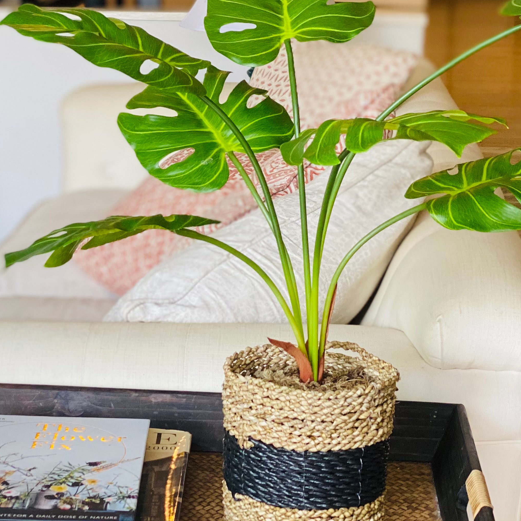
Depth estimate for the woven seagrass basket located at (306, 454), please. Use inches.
It's about 52.2 in away.

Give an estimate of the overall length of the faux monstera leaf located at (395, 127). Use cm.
Around 19.1 cm, longest side.

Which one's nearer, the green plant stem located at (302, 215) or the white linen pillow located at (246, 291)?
The closer one is the green plant stem.

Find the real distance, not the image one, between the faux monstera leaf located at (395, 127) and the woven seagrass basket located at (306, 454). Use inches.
The distance is about 12.5 in.

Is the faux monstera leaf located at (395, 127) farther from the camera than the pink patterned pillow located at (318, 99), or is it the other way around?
The more distant is the pink patterned pillow.

